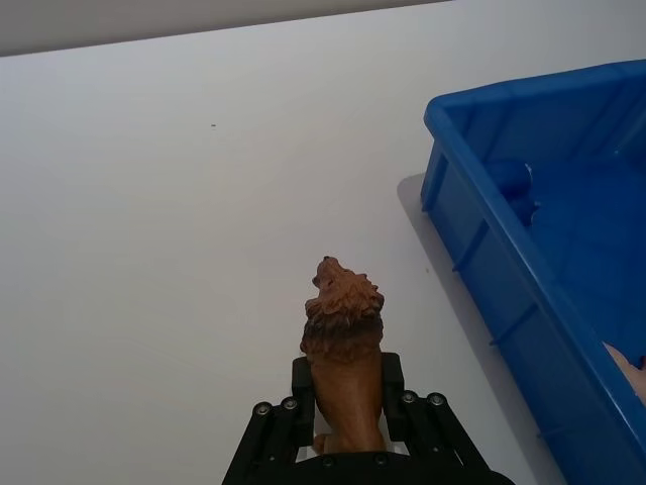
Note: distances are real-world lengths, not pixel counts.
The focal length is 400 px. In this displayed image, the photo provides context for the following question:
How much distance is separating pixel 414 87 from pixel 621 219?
6.91 inches

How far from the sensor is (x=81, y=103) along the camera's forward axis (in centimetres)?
29.3

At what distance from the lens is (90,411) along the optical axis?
0.589 ft

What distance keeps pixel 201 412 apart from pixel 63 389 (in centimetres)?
6.6

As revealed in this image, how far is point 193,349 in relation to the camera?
0.198 meters

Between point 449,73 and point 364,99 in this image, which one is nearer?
point 364,99

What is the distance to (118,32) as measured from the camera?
1.159ft

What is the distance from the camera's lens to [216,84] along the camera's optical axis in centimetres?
31.4

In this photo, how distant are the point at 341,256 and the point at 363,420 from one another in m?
0.101

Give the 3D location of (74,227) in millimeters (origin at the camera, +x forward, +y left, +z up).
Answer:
(233, 148, 5)

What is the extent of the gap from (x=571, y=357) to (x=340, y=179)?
0.547 ft

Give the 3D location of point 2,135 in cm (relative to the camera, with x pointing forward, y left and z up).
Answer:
(27.1, 22.1, 6.9)

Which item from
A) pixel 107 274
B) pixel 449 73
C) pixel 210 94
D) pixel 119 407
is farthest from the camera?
pixel 449 73

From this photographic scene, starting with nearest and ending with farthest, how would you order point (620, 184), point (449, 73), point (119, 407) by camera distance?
point (119, 407) < point (620, 184) < point (449, 73)

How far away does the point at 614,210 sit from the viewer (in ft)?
0.826

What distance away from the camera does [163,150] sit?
0.271 metres

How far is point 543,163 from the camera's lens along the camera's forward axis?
0.874ft

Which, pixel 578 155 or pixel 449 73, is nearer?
pixel 578 155

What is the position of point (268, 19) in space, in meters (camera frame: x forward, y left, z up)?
(0.380, 0.054, 0.208)

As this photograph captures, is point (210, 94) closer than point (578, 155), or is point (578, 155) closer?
point (578, 155)

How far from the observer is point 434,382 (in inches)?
7.58

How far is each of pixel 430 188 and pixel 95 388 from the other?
7.83 inches
